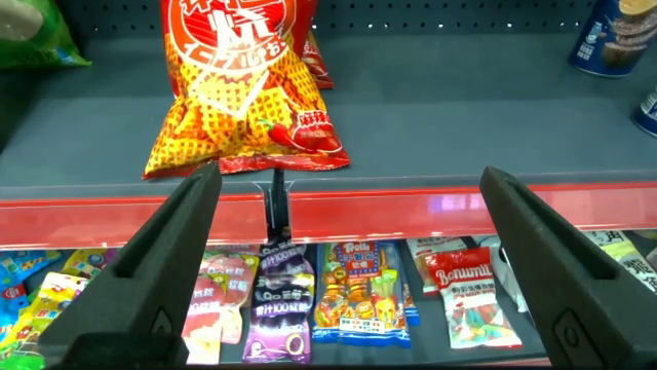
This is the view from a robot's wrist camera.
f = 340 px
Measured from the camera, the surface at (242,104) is 0.22 m away.
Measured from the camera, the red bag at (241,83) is 0.23 m away.
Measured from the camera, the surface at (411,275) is 0.60 m away.
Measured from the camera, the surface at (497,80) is 0.36 m away.
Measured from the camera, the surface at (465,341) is 0.53 m away.
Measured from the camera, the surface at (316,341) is 0.52 m away.
